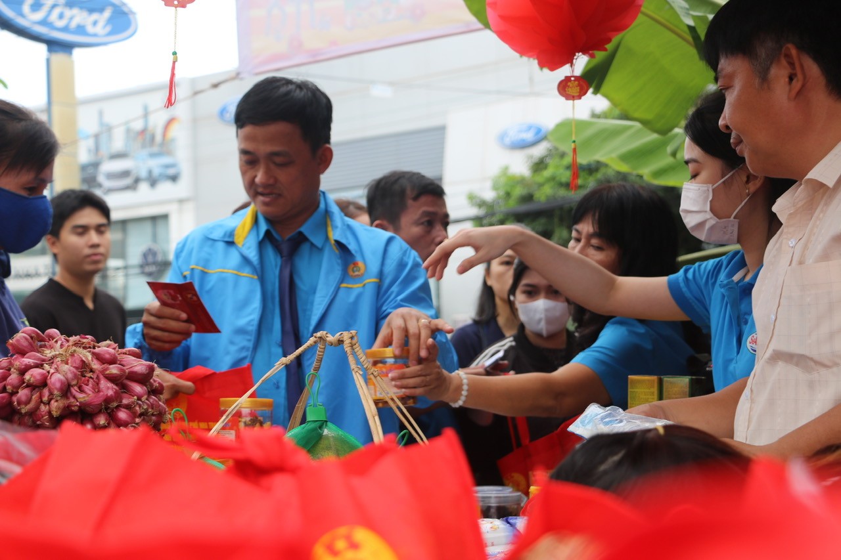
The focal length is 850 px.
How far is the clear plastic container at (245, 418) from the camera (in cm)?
190.9
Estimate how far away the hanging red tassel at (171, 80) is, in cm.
231.6
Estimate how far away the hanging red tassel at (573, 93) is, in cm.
287.5
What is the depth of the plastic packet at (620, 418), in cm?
171.5
